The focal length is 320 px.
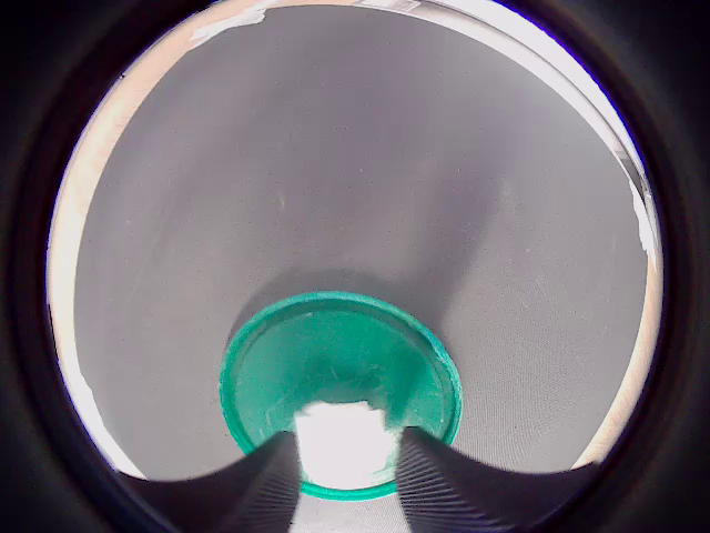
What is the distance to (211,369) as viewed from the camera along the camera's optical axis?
101mm

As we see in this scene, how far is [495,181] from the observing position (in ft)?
0.33

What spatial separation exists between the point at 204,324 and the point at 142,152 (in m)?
0.10

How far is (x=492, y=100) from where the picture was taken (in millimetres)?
100

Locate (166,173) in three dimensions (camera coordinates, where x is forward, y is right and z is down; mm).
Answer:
(105, -86, -46)

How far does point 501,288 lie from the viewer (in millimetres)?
98

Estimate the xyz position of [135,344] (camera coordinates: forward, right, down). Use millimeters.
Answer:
(103, -106, 33)

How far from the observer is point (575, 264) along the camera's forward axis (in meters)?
0.10

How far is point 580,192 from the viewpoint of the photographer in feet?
0.32

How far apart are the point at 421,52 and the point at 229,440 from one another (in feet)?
0.63

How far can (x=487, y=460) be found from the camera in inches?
3.74

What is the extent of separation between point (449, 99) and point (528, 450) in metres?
0.16

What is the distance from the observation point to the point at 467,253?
0.10m

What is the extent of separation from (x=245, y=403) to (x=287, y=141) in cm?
9.6
